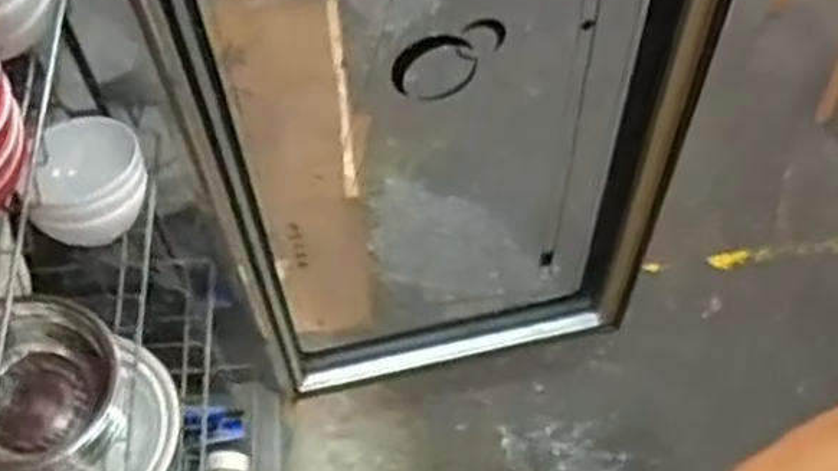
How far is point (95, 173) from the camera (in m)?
0.85
